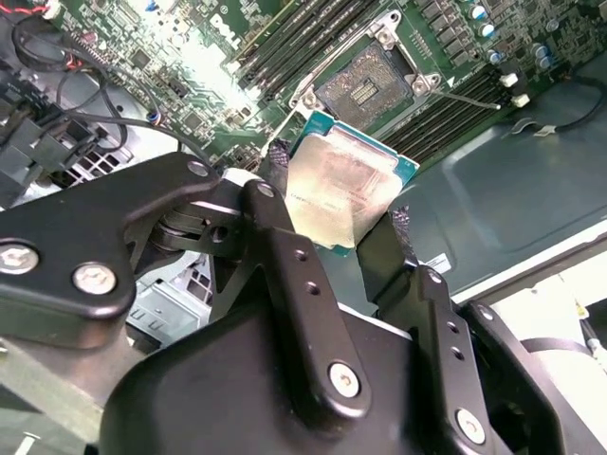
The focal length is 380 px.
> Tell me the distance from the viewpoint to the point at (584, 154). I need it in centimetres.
23.1
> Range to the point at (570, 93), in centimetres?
26.8
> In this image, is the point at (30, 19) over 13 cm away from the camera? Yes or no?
yes
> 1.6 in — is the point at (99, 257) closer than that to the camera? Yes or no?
no
